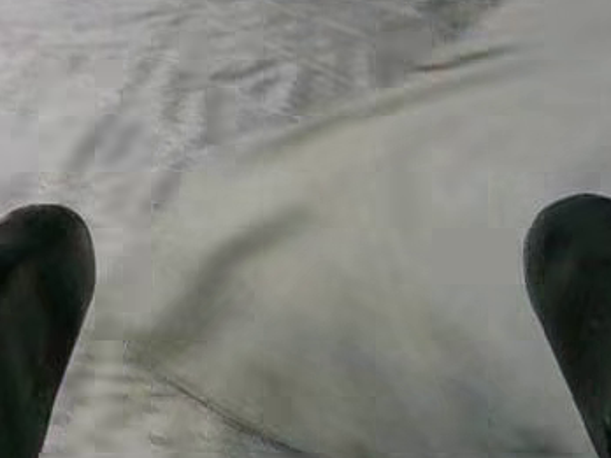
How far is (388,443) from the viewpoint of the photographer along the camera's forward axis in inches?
10.60

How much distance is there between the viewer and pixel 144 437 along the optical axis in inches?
12.70

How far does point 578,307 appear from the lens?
0.09 meters

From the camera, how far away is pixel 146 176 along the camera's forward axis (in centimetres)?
50.7

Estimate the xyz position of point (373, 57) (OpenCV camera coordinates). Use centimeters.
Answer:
(6.6, -17.0, 70.4)

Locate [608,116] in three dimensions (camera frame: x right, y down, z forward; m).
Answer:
(0.111, -0.041, 0.266)

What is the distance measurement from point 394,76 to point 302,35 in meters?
0.13

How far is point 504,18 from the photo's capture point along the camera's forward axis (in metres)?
0.40

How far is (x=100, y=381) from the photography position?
1.142 feet

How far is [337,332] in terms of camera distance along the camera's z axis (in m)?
0.27

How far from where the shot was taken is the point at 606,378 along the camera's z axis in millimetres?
87

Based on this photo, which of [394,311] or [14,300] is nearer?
[14,300]

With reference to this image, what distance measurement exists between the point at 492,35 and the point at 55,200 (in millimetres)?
297

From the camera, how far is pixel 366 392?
26.7cm

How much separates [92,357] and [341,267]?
6.17 inches

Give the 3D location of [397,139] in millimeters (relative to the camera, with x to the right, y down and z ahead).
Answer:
(38, -37, 297)

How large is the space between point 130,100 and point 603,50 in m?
0.41

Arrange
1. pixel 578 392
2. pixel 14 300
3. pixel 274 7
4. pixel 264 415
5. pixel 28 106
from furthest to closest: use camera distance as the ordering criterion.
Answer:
pixel 274 7 → pixel 28 106 → pixel 264 415 → pixel 578 392 → pixel 14 300

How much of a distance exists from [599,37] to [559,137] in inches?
3.02

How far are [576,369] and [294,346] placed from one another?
0.20 meters

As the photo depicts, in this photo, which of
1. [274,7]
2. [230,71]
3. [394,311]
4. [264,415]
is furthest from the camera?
[274,7]

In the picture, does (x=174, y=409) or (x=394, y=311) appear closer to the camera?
(x=394, y=311)
